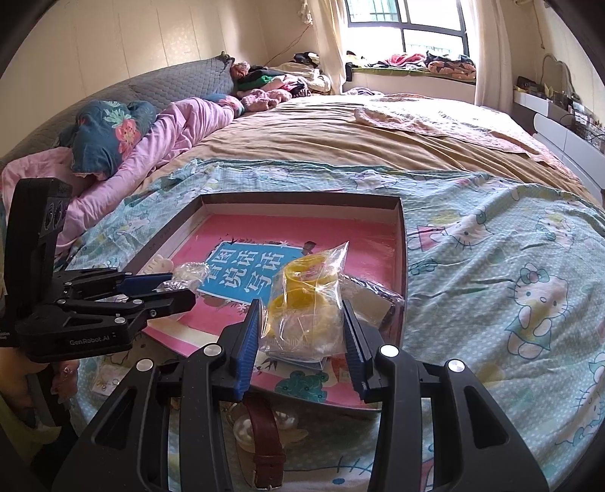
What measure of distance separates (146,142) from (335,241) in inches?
31.21

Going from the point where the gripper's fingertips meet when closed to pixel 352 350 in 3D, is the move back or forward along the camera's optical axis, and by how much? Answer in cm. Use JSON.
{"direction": "back", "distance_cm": 4.5}

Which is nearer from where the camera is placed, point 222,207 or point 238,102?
point 222,207

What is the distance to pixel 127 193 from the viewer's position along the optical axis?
0.580m

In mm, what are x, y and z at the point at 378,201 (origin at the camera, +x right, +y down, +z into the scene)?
(93, -57, 262)

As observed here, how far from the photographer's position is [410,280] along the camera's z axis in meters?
0.201

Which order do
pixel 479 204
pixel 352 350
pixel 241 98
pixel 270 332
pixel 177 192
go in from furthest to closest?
pixel 241 98
pixel 177 192
pixel 479 204
pixel 270 332
pixel 352 350

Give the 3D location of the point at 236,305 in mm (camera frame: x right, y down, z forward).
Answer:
(-62, 55, 215)

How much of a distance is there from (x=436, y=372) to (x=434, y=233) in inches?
8.52

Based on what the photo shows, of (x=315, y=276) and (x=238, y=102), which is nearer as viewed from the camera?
(x=315, y=276)

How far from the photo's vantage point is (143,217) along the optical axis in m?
0.436

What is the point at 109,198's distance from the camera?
49.8cm

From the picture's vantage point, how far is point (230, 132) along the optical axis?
924mm

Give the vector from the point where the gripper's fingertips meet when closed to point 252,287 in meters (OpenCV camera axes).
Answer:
(-0.049, 0.002, 0.101)

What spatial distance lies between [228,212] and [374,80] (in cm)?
267.9

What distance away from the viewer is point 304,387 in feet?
0.486

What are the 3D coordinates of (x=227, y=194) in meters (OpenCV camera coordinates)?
(-0.111, -0.083, 0.333)

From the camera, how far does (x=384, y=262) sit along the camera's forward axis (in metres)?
0.226

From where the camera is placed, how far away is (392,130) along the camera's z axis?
561 millimetres

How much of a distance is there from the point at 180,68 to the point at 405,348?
2.177 metres

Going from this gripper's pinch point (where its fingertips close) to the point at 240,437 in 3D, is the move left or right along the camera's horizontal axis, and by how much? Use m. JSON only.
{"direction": "left", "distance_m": 0.038}

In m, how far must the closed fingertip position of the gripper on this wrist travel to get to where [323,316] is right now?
0.018

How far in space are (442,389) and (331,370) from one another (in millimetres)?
110

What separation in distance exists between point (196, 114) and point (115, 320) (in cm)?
107.8

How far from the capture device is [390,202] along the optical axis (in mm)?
257

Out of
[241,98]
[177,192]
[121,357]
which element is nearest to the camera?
[121,357]

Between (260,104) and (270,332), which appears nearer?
(270,332)
